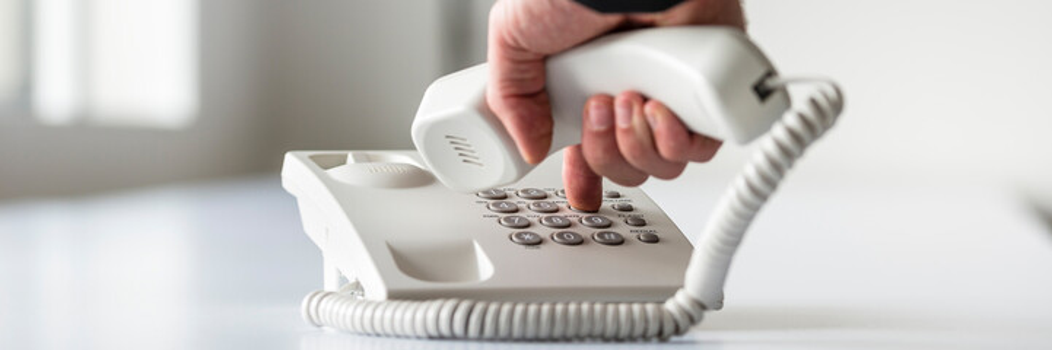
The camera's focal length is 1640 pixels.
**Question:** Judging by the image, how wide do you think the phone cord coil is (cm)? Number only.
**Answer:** 1.6

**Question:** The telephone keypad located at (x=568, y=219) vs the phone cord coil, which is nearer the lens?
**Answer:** phone cord coil

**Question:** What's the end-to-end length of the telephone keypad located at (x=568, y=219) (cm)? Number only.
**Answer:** 9.8

